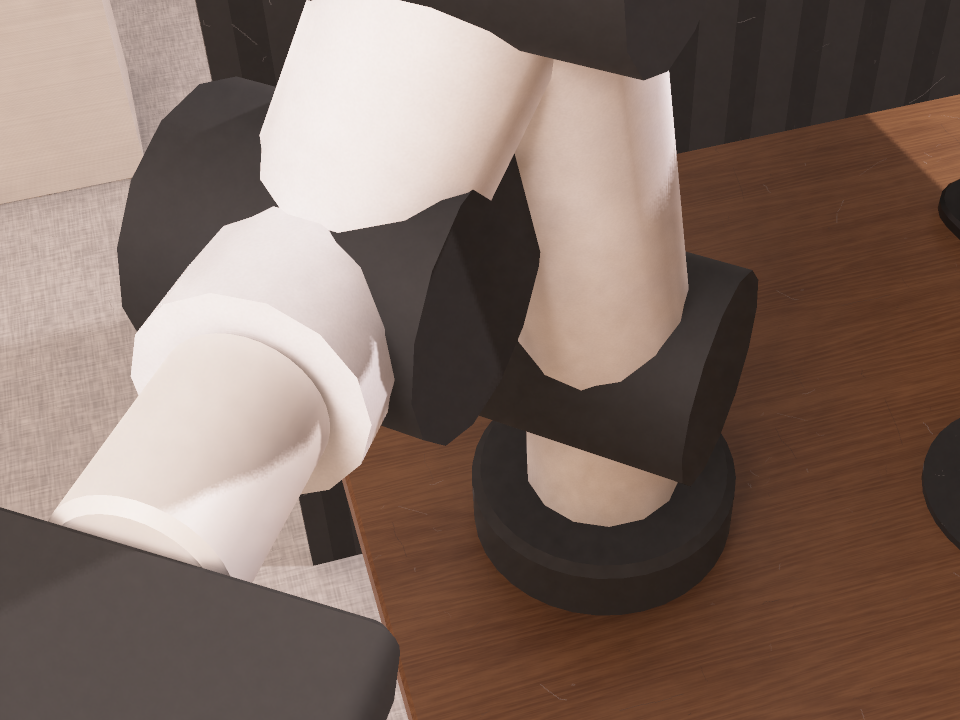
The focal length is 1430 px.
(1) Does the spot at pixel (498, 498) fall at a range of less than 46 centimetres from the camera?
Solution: no
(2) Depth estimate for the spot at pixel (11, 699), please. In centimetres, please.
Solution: 28.3 centimetres
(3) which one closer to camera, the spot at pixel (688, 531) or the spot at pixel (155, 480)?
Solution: the spot at pixel (155, 480)
